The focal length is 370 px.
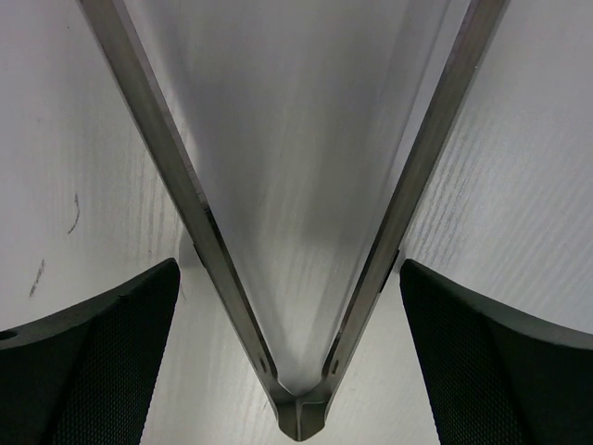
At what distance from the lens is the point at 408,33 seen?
0.366 feet

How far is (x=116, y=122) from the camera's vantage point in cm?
12.6

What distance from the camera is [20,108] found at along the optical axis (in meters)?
0.125

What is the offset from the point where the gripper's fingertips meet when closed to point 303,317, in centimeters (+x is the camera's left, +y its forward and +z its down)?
(-0.6, 1.5, 2.4)

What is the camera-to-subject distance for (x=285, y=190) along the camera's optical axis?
0.448 ft

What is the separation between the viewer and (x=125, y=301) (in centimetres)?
10.1

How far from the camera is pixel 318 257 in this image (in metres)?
0.149

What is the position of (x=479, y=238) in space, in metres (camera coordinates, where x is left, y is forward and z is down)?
(-0.072, 0.144, 0.006)

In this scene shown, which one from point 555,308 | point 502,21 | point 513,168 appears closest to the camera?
point 502,21

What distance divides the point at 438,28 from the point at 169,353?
176mm

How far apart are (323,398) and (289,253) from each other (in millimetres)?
86

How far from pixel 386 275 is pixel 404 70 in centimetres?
8.0

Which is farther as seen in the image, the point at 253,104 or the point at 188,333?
the point at 188,333

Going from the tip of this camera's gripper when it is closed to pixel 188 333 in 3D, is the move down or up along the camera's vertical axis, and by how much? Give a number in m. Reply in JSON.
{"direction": "down", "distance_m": 0.033}

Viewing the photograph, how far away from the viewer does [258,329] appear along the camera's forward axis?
168 mm

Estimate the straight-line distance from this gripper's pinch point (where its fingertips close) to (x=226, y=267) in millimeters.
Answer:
27

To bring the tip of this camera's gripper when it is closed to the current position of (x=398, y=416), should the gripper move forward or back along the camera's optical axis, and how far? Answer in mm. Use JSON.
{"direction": "forward", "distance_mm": 45}

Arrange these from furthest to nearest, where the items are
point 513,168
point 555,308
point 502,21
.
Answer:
point 555,308, point 513,168, point 502,21

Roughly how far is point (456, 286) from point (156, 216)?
112 mm

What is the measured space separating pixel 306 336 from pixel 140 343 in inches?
3.15

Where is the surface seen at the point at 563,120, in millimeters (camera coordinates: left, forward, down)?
(-91, 122, -35)

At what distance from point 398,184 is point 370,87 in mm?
37

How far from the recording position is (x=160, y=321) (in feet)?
0.421

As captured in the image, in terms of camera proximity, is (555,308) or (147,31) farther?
(555,308)

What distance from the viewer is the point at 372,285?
155 millimetres

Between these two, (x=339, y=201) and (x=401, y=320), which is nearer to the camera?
(x=339, y=201)

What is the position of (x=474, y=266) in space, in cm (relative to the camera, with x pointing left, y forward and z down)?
(-7.3, 15.0, 1.7)
